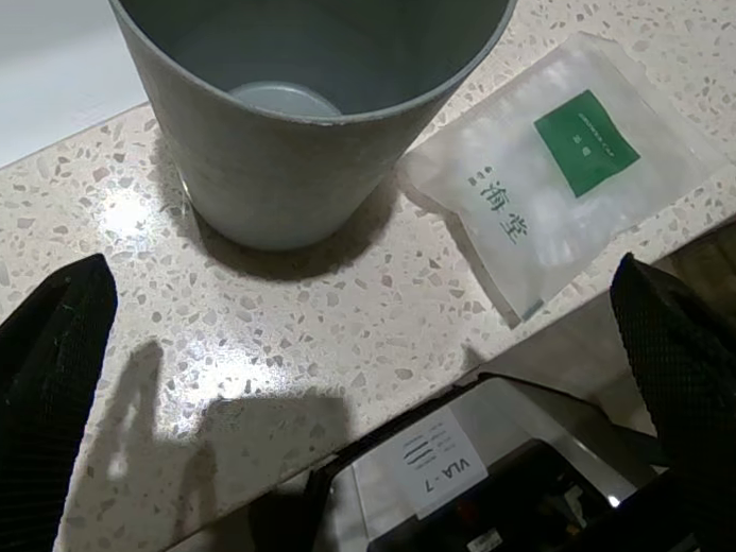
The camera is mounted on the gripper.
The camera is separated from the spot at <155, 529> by 0.193 meters.
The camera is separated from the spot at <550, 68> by 0.250 meters.
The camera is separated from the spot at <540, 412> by 0.870 meters.
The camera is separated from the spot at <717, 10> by 0.287 meters.
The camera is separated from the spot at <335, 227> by 0.209 meters.
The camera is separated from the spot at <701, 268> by 1.231 meters.
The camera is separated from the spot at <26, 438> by 0.094 meters.
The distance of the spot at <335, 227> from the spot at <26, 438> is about 0.127 meters.
